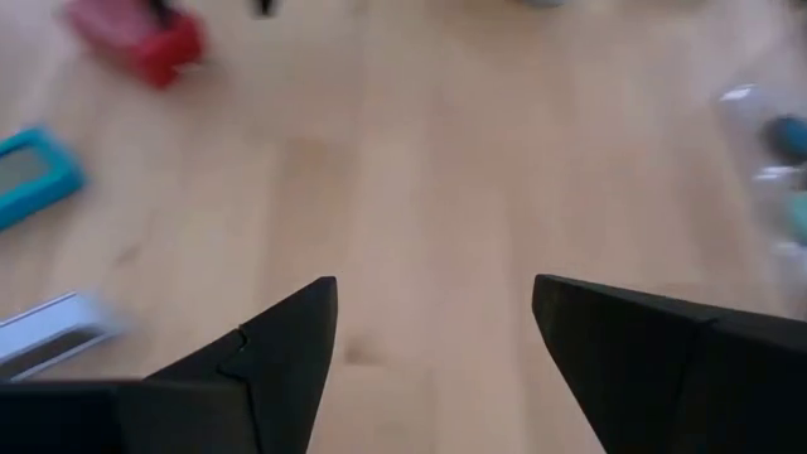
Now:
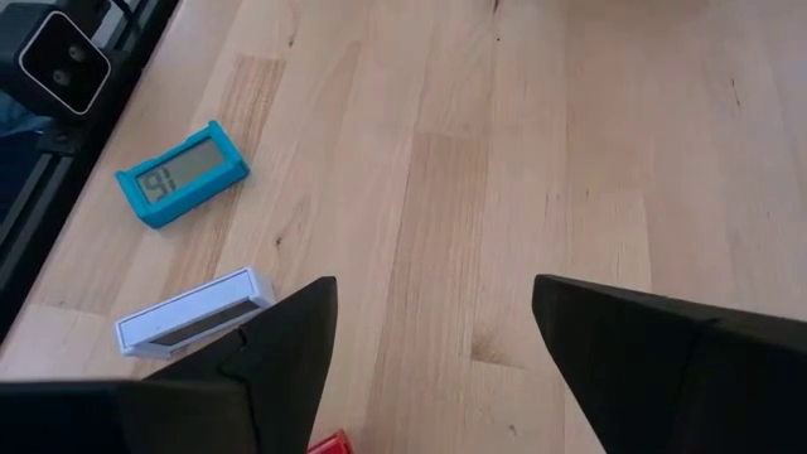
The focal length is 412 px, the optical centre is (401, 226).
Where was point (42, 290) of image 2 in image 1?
out of view
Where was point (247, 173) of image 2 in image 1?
[80, 186]
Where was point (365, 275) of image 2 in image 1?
[227, 290]
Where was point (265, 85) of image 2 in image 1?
[104, 87]
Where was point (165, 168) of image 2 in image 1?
out of view
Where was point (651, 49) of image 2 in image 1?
[498, 66]
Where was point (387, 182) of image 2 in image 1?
[250, 191]
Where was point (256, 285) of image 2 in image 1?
[89, 311]
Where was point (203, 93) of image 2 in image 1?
[19, 94]
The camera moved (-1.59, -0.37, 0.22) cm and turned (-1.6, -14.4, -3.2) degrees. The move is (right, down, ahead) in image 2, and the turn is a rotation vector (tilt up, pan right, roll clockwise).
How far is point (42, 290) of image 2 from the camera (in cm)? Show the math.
In image 1: out of view, so can't triangulate
Depth by eye: about 21.7 cm
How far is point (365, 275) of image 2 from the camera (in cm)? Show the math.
In image 1: (227, 290)
Lens distortion: small
Corrected for the turn = (227, 290) rotated by (1.6, 14.4, 3.2) degrees = (337, 268)
Shift in x = 337 - 365 = -28 px
Pixels from centre = 337 - 401 = -64 px
Depth = (focal length * move right - pixels from centre * move ahead) / shift = (412 * (-1.59) - (-64) * 0.22) / (-28) = (-655.08 - (-14.08)) / (-28) = -641 / (-28) = 22.9 cm
